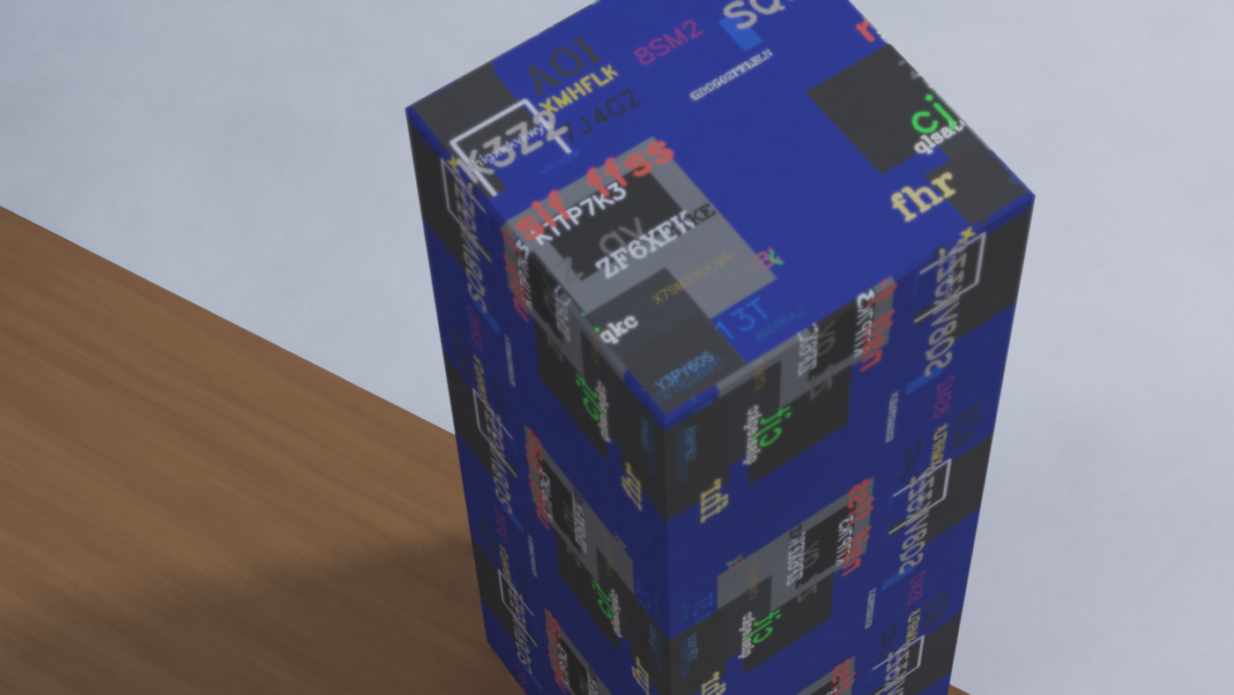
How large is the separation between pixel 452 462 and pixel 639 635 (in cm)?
15.2

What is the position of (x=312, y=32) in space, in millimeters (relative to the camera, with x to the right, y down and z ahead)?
(-77, -80, 697)

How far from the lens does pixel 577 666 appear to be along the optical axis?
1.770 feet

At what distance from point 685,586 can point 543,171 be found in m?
0.075

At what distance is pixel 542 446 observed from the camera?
47.5cm

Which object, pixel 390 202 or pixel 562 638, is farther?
pixel 390 202

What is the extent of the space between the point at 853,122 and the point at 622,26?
41mm

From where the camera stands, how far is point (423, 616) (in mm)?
608

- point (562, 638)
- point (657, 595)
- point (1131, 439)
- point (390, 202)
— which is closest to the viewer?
point (657, 595)

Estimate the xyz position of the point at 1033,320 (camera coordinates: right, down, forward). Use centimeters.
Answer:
(9.8, -0.6, 64.6)

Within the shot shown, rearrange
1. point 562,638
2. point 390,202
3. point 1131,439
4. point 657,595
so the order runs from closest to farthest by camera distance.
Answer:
point 657,595 < point 562,638 < point 1131,439 < point 390,202

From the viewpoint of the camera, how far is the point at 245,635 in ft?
1.991

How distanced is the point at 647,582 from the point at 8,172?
27.7 cm

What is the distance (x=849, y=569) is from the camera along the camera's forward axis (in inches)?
19.48

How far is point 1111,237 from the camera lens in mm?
658

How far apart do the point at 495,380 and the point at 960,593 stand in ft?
0.379

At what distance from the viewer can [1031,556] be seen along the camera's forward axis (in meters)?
0.614

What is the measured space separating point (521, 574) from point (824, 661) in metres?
0.063

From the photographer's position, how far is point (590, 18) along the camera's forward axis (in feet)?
1.465

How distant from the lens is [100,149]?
0.680 meters

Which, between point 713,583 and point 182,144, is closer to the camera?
point 713,583

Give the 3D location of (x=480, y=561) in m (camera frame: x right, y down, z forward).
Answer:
(-0.028, 0.044, 0.566)
